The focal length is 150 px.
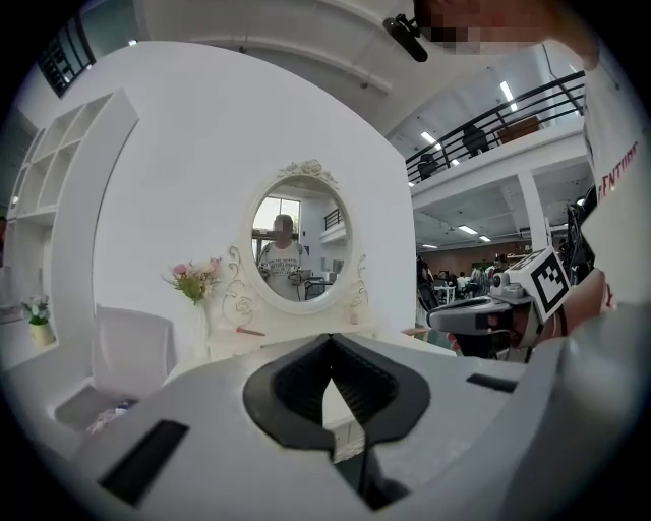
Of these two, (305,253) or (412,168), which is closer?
(305,253)

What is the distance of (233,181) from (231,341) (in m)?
0.628

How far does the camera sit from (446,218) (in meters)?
3.595

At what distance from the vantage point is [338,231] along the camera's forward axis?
78.1 centimetres

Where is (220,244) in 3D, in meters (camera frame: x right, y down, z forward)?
(-0.409, -0.059, 0.523)

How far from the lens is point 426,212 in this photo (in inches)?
131.65

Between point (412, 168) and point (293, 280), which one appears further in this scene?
point (412, 168)

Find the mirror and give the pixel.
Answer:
(297, 249)

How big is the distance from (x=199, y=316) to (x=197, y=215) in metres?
0.389

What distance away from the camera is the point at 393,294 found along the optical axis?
878 millimetres

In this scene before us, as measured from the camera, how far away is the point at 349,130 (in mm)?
848

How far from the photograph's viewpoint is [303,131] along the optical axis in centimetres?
69.4

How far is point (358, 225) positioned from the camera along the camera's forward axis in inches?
30.88

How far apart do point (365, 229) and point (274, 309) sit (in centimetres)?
60.2

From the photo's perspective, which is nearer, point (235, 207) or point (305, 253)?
point (235, 207)

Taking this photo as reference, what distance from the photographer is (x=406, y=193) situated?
1.059 m

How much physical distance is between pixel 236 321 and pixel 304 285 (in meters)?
0.320

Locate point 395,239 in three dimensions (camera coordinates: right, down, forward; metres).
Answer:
(0.436, -0.129, 0.924)
